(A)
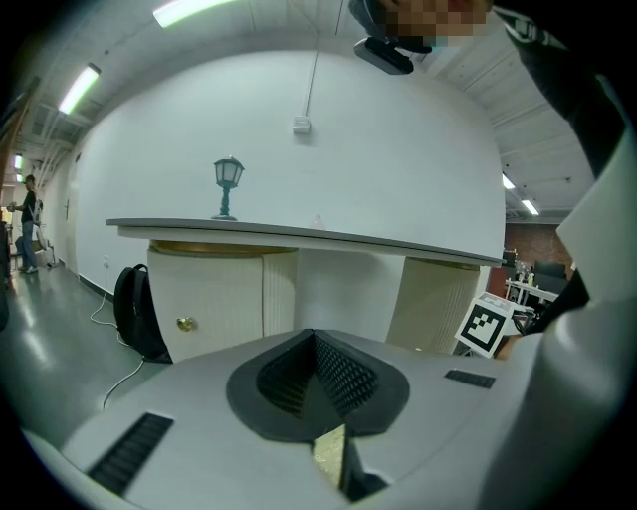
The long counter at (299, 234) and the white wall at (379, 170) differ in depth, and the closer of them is the long counter.
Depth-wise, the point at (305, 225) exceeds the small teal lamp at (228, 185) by 405 millimetres.
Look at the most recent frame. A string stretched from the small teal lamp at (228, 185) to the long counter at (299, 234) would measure 299 millimetres.
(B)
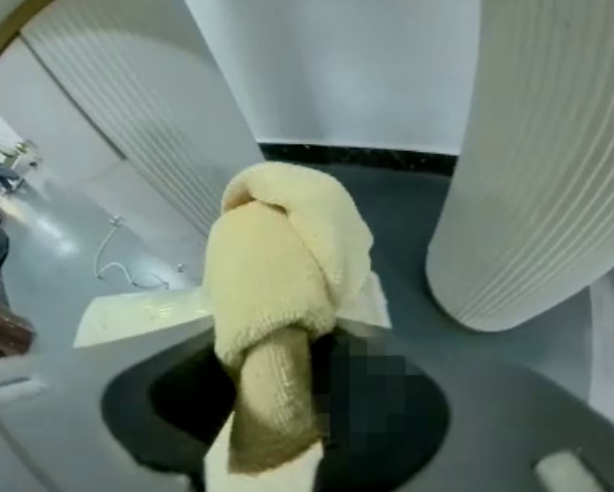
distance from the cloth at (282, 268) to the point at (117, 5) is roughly 368 millimetres
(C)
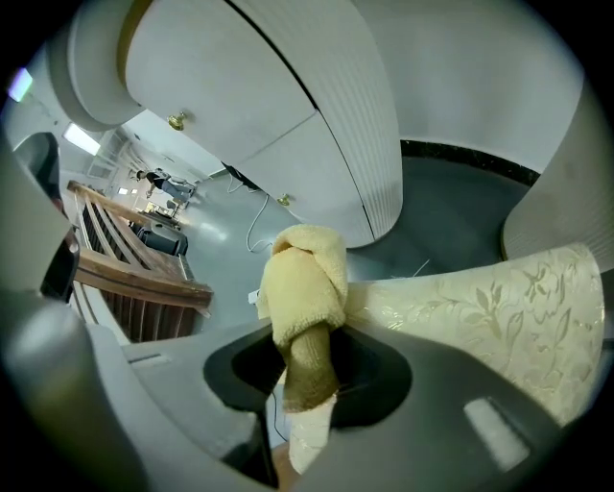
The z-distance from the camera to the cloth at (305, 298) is 84 millimetres.
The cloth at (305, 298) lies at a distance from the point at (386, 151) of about 300 millimetres.
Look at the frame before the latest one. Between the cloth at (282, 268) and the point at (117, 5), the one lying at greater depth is the point at (117, 5).
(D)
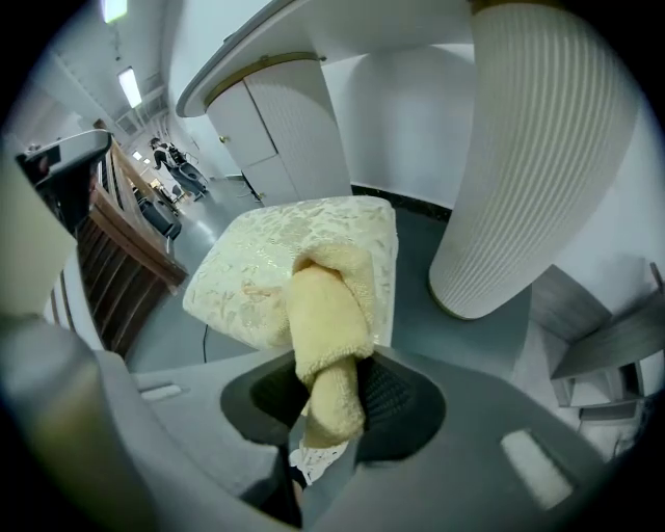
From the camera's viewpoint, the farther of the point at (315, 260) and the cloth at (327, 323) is the point at (315, 260).
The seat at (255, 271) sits 191 millimetres from the camera.
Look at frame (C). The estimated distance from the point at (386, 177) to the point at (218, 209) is 1745 millimetres.
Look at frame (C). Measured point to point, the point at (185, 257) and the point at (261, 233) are 1600 millimetres apart.
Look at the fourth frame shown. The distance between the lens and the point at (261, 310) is 154 millimetres.
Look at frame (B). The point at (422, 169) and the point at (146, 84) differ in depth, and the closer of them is the point at (146, 84).
